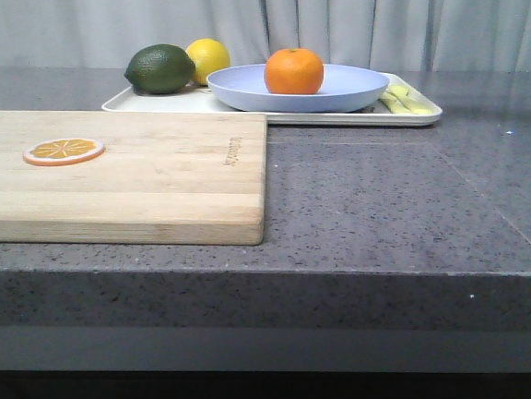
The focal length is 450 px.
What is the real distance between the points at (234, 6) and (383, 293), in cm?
71.8
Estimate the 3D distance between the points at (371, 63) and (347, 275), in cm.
66.2
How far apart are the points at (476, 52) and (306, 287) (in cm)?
74.2
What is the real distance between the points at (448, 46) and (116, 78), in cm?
60.5
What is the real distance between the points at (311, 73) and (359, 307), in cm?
35.4
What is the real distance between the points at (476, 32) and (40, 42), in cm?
78.0
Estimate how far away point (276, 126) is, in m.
0.487
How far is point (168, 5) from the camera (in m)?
0.788
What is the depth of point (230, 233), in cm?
26.0
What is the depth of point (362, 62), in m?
0.819
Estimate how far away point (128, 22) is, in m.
0.823
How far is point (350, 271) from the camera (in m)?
0.244
